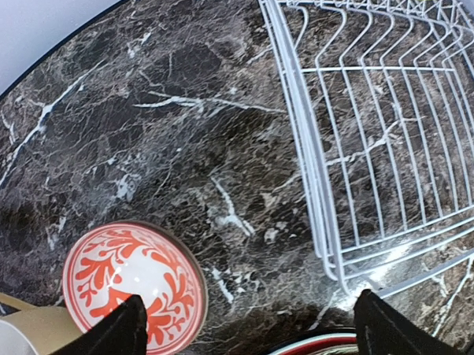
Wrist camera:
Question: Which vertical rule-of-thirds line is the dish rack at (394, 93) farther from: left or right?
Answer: Left.

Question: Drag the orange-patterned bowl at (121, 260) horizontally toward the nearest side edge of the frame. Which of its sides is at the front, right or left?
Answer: Left.

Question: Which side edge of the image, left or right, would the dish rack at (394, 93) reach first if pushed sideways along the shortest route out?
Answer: Right.

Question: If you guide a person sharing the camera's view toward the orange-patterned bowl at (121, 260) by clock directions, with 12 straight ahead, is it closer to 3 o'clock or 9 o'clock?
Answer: 9 o'clock.

